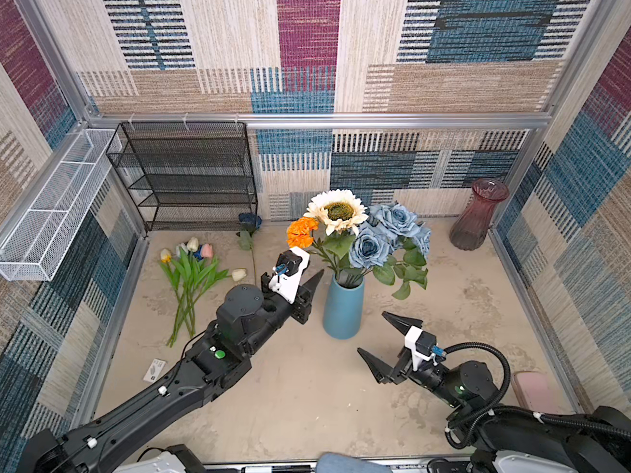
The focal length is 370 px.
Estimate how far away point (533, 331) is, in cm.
98.3
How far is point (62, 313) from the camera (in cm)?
85.2
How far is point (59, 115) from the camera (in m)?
0.871
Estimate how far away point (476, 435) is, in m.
0.638
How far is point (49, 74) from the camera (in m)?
0.839
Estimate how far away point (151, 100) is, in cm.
93.3
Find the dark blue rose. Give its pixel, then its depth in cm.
(251, 219), 117.4 cm
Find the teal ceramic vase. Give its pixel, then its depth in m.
(343, 308), 0.843 m
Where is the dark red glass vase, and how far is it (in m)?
(469, 227), 1.105 m
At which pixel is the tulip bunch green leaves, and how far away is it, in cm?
(195, 268), 107.3 cm
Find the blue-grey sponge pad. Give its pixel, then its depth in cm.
(334, 471), 74.0 cm
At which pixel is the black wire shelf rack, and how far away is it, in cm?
(181, 175), 113.0 cm
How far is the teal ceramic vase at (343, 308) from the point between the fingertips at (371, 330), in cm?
11.3
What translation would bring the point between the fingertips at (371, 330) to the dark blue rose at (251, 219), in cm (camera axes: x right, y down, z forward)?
-30.6, -27.1, 43.0
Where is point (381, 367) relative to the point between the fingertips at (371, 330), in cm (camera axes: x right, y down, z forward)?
0.8, 5.7, -6.1
